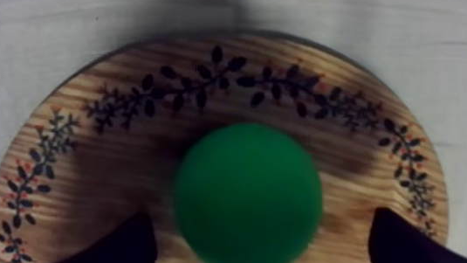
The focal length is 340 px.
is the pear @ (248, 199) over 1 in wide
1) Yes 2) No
1)

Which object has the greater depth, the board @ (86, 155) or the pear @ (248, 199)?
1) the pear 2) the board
2)

